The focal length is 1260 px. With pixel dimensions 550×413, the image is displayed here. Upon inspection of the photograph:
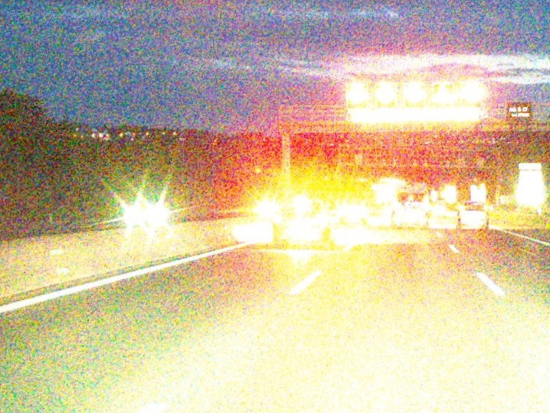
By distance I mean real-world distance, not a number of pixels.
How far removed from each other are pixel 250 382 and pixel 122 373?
1210mm

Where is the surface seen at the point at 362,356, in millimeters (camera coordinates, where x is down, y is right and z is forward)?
(1413, 861, 12408)

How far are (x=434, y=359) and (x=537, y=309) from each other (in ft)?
19.7

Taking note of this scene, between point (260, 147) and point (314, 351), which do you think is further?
point (260, 147)

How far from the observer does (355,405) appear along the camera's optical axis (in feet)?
31.0

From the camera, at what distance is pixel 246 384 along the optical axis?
10.5 meters

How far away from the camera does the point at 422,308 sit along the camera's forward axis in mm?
17720

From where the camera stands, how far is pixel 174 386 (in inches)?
409

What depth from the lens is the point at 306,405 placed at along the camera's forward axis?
377 inches

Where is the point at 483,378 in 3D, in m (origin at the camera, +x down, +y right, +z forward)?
(1.43, 1.82, 10.84)

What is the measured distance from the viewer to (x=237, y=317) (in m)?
16.3

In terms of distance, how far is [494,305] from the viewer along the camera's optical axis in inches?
723

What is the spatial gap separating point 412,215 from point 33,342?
53682 millimetres

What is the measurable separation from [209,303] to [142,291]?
2.51 metres

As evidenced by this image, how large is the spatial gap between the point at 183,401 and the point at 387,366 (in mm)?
2694

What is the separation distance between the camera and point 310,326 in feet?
49.8

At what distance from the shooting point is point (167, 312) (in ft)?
55.9

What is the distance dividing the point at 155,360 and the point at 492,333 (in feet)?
14.3

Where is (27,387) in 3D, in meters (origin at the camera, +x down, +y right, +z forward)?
(1.37, -1.95, 10.37)
